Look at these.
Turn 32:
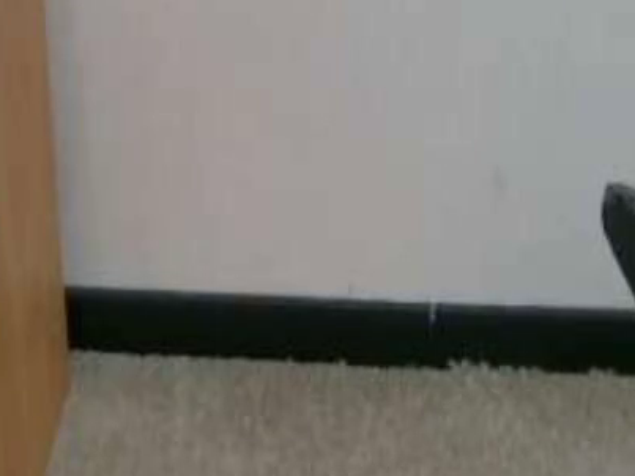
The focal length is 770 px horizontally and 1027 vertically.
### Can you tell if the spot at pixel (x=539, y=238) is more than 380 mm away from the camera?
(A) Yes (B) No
(A) Yes

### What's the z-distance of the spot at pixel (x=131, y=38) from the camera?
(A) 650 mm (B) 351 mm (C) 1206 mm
(A) 650 mm

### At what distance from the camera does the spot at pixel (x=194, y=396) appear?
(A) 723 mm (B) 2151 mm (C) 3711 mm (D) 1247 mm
(A) 723 mm

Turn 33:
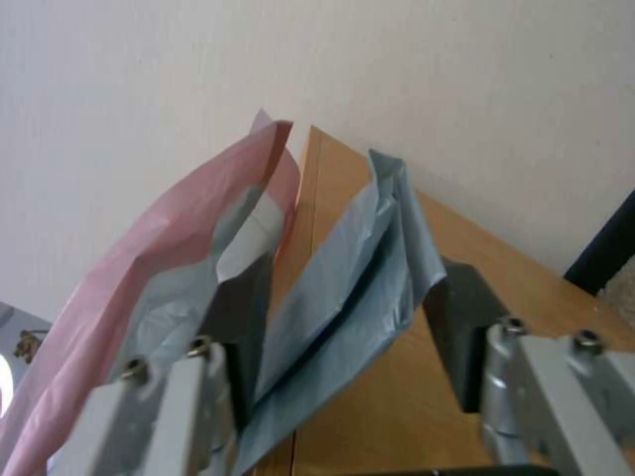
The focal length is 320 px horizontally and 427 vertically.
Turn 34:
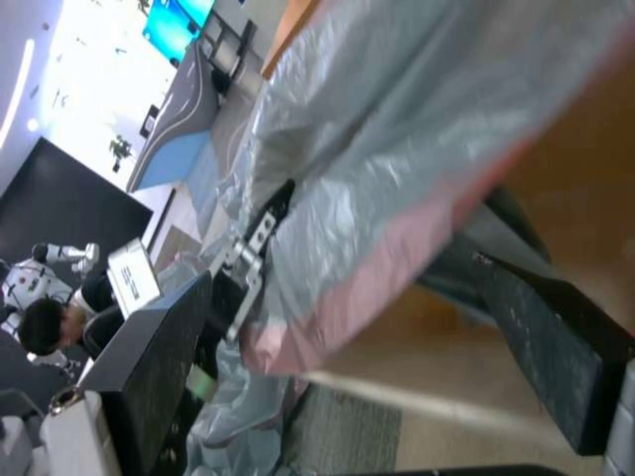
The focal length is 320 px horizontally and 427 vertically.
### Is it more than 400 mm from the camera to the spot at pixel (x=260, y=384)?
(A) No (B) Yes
(B) Yes

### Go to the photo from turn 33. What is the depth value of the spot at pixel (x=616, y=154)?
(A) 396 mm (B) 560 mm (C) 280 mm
(A) 396 mm

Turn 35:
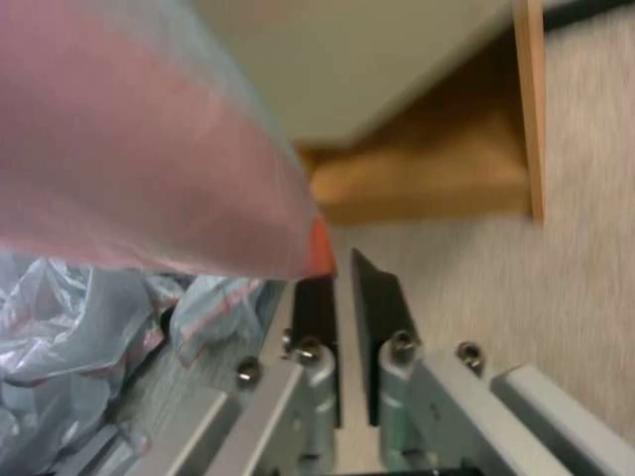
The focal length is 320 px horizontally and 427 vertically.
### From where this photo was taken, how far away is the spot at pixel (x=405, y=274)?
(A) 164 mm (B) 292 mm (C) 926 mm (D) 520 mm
(D) 520 mm

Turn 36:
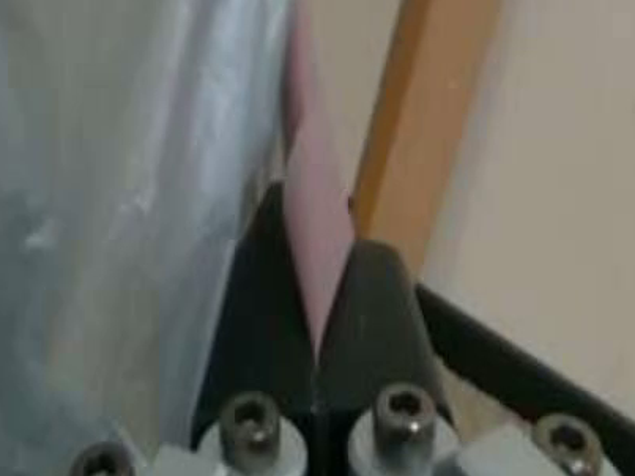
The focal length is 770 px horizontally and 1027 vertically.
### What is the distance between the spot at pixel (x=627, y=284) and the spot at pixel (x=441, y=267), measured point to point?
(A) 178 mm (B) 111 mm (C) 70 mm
(A) 178 mm

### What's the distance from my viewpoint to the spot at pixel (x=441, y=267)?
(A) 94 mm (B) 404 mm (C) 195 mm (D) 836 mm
(D) 836 mm

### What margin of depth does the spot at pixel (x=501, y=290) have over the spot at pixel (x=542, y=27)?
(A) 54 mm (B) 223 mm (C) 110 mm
(C) 110 mm

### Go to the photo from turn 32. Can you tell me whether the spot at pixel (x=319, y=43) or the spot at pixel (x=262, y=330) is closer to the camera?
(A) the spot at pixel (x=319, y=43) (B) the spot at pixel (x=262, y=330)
(A) the spot at pixel (x=319, y=43)

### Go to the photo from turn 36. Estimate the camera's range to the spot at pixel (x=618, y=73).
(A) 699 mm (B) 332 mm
(A) 699 mm

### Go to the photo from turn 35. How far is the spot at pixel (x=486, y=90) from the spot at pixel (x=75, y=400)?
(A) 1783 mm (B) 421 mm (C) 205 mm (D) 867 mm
(D) 867 mm

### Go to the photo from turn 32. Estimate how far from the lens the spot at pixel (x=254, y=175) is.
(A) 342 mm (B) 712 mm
(B) 712 mm

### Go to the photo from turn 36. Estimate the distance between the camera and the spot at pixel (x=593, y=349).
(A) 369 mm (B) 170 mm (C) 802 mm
(C) 802 mm

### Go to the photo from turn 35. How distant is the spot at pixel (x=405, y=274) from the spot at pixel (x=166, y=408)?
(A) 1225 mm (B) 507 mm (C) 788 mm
(B) 507 mm

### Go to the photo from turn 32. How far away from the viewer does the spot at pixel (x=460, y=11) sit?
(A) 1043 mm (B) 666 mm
(B) 666 mm

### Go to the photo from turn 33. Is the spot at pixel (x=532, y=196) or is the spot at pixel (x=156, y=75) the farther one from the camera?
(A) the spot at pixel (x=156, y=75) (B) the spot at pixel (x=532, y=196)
(B) the spot at pixel (x=532, y=196)

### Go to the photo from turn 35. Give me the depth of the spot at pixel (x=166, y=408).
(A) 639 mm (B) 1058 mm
(A) 639 mm

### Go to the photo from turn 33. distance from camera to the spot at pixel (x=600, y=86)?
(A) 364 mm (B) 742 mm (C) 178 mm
(A) 364 mm

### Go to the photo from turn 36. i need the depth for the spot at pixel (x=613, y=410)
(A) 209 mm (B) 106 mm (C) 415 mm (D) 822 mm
(D) 822 mm

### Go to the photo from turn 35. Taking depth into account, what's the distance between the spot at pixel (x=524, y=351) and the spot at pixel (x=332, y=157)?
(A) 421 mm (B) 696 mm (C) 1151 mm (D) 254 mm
(A) 421 mm

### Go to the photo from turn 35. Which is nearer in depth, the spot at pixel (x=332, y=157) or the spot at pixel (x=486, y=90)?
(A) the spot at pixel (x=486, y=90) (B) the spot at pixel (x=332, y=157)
(A) the spot at pixel (x=486, y=90)

